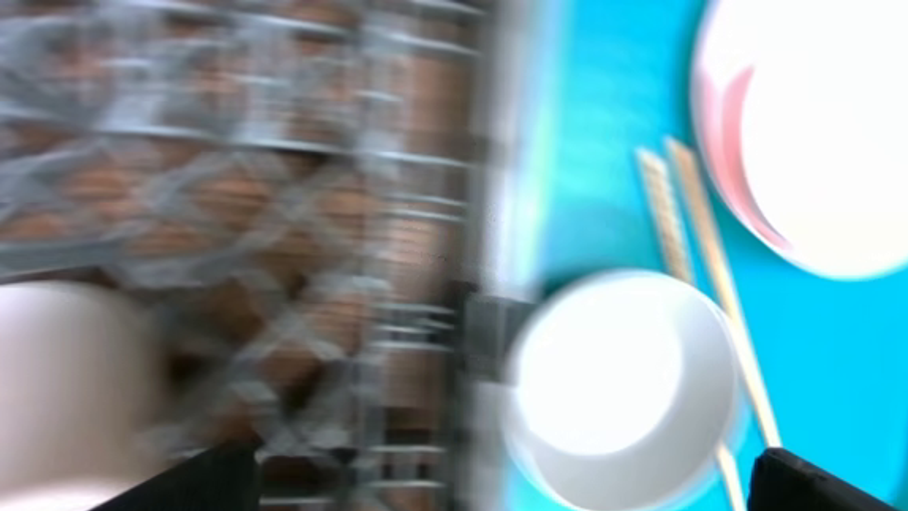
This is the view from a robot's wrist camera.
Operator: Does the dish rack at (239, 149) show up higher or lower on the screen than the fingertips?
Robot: In the picture, the dish rack at (239, 149) appears higher than the fingertips.
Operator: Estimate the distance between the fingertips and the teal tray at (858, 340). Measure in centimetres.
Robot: Around 32.0 centimetres, I'd say.
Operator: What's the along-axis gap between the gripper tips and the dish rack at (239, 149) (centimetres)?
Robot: It's 16.3 centimetres.
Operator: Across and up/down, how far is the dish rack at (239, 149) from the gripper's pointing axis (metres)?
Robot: It's 0.120 metres to the left and 0.026 metres up in the gripper's frame.
